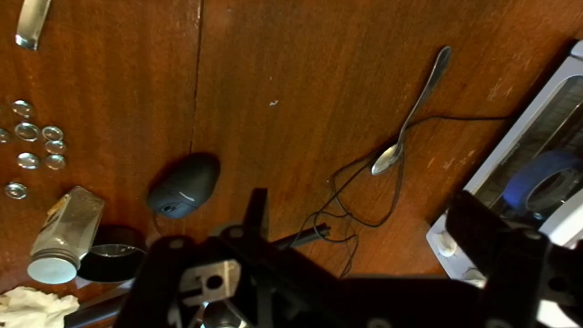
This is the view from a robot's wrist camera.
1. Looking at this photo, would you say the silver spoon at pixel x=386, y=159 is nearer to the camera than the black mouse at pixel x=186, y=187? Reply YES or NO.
NO
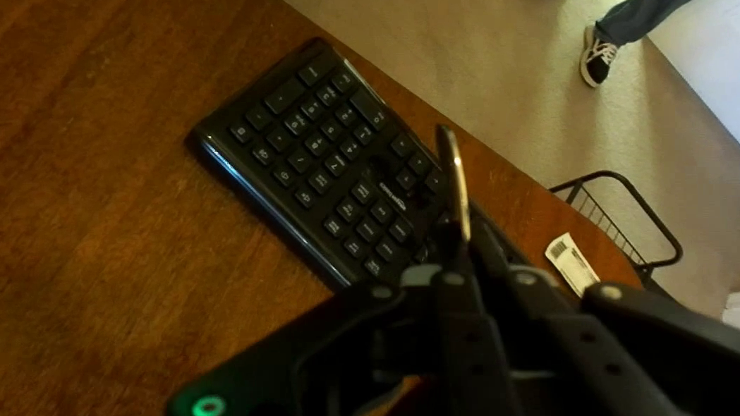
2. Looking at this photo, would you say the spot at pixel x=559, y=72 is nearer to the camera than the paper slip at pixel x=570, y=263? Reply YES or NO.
NO
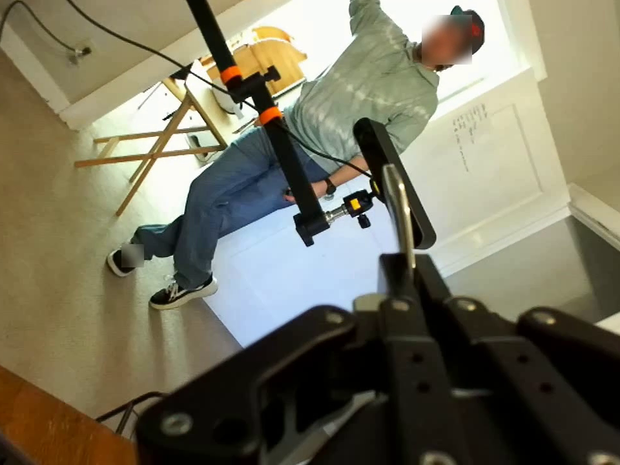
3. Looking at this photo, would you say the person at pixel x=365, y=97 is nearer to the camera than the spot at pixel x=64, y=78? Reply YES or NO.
YES
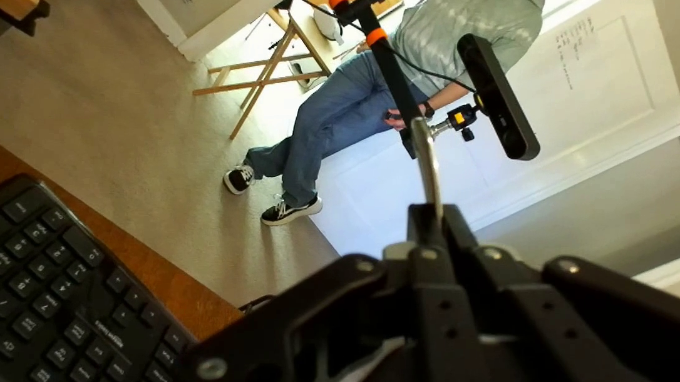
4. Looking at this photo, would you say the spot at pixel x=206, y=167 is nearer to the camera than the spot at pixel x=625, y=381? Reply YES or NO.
NO
